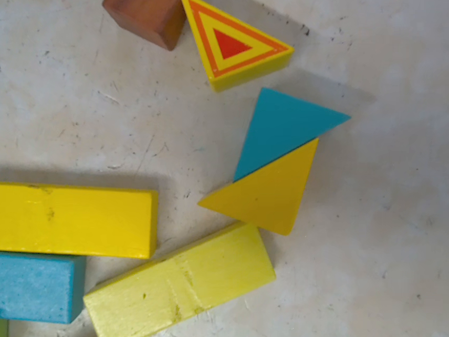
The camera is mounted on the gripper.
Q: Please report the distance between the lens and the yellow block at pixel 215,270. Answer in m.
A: about 0.165 meters
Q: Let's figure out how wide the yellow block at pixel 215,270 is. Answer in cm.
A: about 2.8 centimeters
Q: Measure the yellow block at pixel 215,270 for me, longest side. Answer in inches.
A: about 3.4 inches
